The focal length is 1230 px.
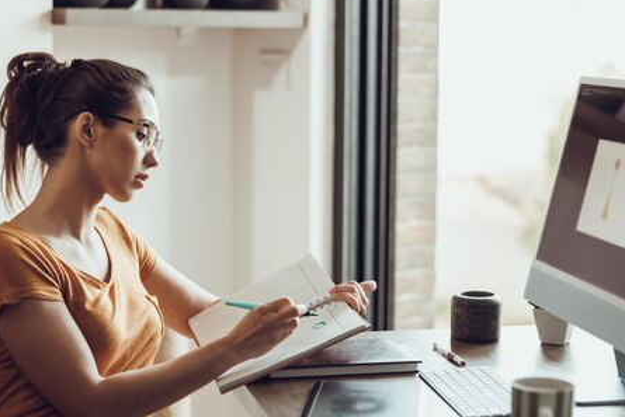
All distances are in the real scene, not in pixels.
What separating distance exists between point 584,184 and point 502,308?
0.98ft

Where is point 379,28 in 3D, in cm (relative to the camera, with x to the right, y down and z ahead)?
(16, -43, 292)

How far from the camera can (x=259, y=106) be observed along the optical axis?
3.11 meters

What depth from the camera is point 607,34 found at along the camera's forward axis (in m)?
2.84

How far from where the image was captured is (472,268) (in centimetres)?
372

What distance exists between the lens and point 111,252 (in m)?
1.98

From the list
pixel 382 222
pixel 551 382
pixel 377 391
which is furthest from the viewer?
pixel 382 222

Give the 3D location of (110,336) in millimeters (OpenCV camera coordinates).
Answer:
(-304, 192, 1836)

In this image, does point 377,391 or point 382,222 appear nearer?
point 377,391

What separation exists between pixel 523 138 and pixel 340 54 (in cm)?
95

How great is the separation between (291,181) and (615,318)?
4.52 feet

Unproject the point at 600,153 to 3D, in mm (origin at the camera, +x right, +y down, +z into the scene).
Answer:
(424, -81, 1824)

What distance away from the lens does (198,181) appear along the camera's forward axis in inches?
125

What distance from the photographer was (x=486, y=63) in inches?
136

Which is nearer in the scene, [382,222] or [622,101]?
[622,101]

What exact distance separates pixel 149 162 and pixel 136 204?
45.7 inches

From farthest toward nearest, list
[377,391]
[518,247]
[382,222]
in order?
[518,247] → [382,222] → [377,391]

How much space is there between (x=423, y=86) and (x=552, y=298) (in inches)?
44.9

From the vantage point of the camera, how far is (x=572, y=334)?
206 cm

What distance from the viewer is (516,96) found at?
3.53 m

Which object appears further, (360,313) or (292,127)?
(292,127)

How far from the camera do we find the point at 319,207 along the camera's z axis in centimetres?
295

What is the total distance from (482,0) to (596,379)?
176cm
